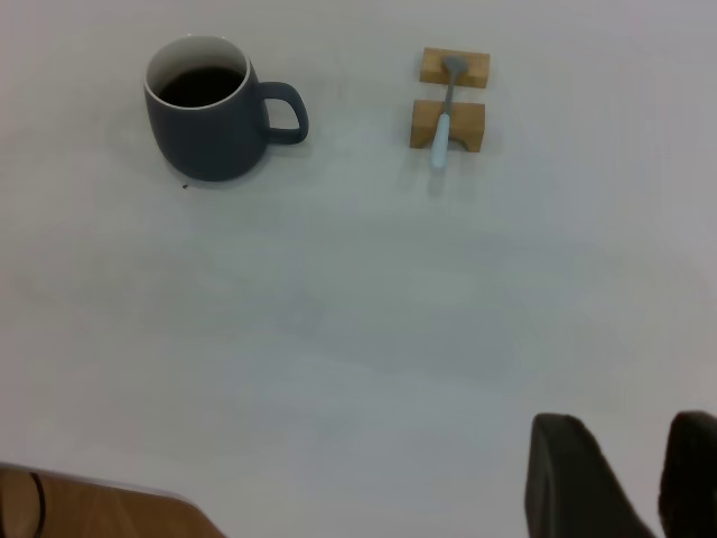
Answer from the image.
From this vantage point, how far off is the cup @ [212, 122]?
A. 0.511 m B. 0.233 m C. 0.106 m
A. 0.511 m
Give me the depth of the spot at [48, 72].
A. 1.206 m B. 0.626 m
B. 0.626 m
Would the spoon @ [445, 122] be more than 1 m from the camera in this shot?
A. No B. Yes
A. No
